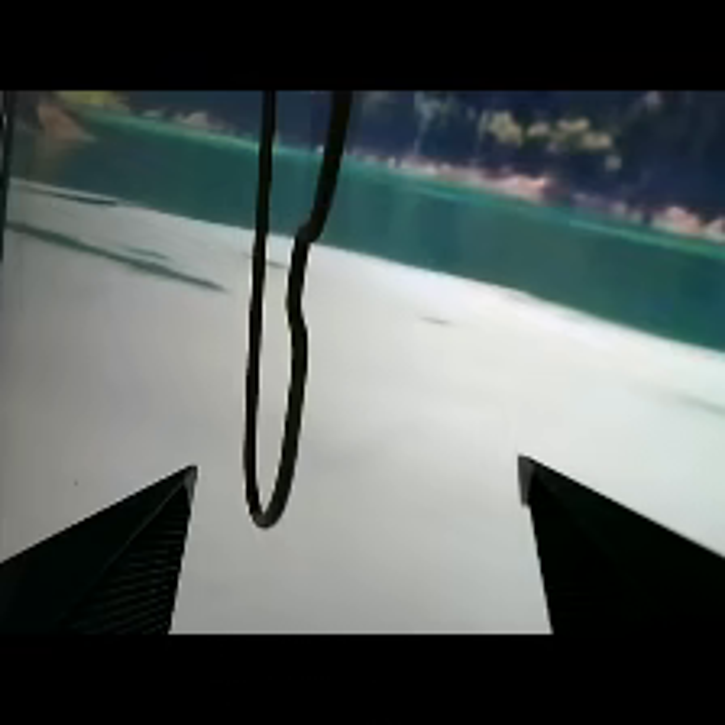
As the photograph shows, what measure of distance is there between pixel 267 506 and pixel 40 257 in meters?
0.15

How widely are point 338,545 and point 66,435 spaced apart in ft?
0.46

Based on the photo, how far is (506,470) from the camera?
0.866ft

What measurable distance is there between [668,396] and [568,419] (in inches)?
1.23

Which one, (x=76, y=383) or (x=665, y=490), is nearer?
(x=665, y=490)

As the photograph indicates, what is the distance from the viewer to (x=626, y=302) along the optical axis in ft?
0.80

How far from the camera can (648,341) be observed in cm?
24.2

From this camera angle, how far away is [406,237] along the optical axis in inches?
10.63

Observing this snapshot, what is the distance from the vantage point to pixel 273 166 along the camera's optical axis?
29.0 cm

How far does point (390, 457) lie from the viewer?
0.924 ft

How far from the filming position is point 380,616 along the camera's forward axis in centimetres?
29.2

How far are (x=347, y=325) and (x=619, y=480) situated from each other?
0.349 ft

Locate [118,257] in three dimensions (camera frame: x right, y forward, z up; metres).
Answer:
(-0.092, 0.325, 0.049)

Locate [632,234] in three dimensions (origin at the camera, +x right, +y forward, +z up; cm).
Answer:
(9.0, 23.9, 4.3)

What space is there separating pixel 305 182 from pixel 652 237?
0.12 meters

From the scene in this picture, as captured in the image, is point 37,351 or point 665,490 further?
point 37,351

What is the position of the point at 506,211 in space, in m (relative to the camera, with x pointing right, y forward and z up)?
(0.055, 0.254, 0.053)

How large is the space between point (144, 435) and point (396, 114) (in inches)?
6.57

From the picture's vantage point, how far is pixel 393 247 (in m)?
0.27

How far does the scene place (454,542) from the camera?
0.903 feet
